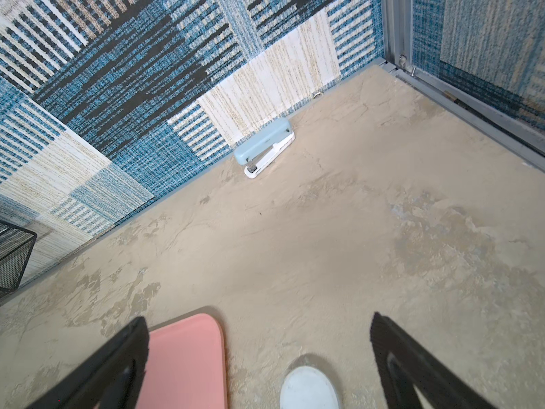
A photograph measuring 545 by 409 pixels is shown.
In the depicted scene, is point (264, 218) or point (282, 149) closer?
point (264, 218)

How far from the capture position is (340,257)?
269mm

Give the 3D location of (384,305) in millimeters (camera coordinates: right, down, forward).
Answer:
(108, 91, 228)

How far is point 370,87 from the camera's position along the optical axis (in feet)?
1.283

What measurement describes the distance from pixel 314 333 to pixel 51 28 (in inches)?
19.68

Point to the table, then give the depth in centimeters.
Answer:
(328, 229), 29.3 centimeters

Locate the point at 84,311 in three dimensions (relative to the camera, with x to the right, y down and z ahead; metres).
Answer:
(-0.353, 0.187, 0.414)

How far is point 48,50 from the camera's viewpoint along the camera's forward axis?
0.315 metres

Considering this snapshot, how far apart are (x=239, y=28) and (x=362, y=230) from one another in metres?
0.344

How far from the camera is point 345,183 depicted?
31.8cm

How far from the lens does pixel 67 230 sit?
0.528 m

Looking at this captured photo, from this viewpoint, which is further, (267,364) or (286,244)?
(286,244)

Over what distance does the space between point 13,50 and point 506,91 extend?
2.177 ft

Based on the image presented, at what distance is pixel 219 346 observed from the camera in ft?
0.884

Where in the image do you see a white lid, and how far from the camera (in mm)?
(310, 388), 213 mm

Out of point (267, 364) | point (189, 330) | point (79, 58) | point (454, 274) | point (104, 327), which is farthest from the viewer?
point (104, 327)

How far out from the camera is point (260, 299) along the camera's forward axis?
0.931 feet

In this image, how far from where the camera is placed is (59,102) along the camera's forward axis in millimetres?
361

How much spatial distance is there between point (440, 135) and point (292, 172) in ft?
0.638
